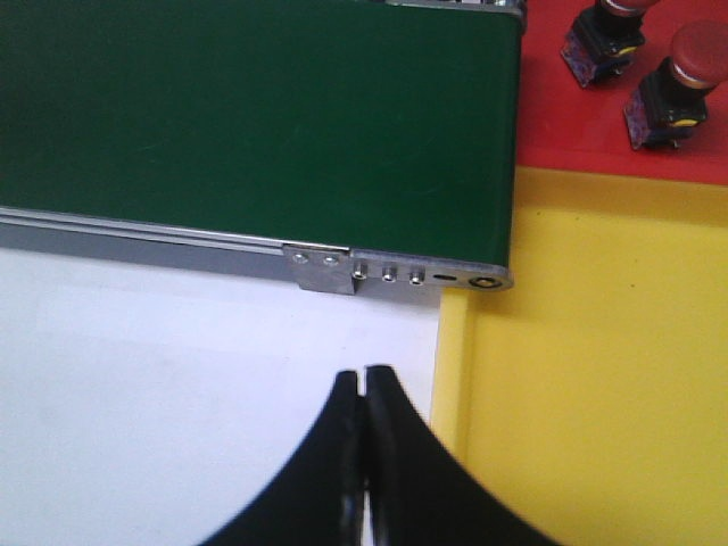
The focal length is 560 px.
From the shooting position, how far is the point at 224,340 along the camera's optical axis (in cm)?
32.9

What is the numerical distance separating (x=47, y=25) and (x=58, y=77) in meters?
0.038

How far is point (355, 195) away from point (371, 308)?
8.2 centimetres

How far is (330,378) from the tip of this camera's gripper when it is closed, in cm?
20.7

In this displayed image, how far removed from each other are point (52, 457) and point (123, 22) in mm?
246

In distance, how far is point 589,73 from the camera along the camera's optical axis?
360 millimetres

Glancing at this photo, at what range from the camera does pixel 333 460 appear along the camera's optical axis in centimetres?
7.9

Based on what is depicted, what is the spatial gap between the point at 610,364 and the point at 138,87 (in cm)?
30.0

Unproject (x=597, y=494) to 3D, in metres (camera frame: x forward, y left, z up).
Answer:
(0.291, -0.122, -0.121)

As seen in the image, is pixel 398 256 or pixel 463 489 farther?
pixel 398 256

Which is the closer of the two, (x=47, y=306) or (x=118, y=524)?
(x=118, y=524)

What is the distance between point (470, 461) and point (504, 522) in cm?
25.1

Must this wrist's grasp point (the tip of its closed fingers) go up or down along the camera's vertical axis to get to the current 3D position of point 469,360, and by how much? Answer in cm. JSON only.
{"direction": "down", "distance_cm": 2.2}

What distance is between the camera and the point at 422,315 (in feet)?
1.086

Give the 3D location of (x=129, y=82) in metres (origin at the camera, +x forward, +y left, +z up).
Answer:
(0.307, 0.126, 0.096)

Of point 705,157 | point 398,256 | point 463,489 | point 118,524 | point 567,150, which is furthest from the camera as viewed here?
point 705,157

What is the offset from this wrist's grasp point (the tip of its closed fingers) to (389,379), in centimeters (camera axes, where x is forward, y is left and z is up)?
(-0.9, -0.3, 0.9)

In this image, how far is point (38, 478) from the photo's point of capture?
308mm

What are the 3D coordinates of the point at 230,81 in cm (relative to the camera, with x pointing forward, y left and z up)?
(30.5, 7.0, 9.7)

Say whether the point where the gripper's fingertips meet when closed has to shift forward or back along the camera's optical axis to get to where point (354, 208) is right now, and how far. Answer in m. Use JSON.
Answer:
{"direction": "forward", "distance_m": 0.162}

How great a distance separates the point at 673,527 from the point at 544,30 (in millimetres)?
316

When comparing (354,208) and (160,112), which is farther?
(160,112)

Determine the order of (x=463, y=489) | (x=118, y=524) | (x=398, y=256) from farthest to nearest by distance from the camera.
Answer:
(x=118, y=524) > (x=398, y=256) > (x=463, y=489)

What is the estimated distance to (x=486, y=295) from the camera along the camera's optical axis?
33.0 cm

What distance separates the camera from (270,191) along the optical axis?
0.928ft

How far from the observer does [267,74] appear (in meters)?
0.306

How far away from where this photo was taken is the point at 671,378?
309 millimetres
